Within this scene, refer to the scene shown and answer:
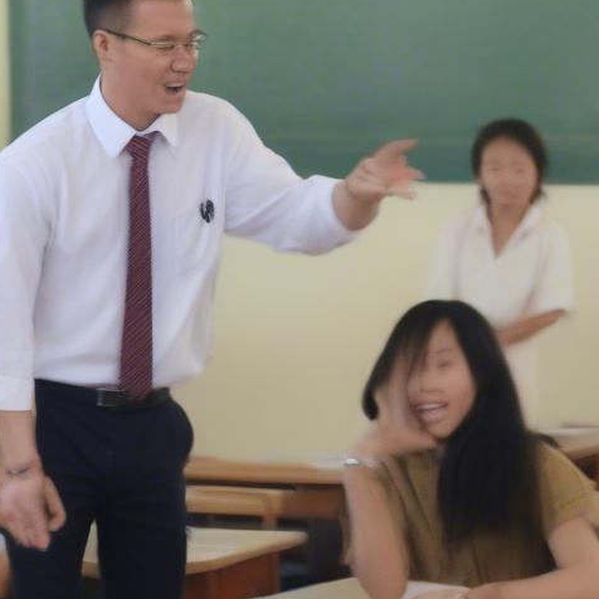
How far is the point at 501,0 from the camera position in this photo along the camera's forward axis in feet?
22.5

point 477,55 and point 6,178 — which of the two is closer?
point 6,178

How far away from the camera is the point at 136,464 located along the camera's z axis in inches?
145

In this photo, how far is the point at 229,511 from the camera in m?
5.26

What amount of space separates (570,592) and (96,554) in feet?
3.53

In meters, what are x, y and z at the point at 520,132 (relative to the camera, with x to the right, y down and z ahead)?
(0.65, -0.49, 6.23)

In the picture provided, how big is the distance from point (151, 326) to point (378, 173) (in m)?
0.51

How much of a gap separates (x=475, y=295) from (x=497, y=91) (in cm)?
85

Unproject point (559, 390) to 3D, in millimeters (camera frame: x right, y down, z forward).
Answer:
(869, 305, 6987)

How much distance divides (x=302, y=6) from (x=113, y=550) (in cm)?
373

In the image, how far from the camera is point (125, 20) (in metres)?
3.64

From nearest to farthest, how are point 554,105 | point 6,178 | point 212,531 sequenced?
point 6,178 < point 212,531 < point 554,105

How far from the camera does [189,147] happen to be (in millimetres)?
3791

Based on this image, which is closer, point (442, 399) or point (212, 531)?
point (442, 399)

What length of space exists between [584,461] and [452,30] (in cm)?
177

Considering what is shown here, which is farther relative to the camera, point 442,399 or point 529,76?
point 529,76

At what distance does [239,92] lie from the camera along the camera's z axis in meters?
7.32

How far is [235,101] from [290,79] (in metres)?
0.23

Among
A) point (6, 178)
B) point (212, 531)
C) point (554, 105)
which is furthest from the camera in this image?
point (554, 105)

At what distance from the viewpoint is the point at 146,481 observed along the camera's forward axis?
3709 mm

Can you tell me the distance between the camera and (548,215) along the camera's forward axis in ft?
21.8

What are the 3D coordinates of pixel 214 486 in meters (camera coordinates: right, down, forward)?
(-0.23, 0.50, 5.58)

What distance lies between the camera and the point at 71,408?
3.69 metres
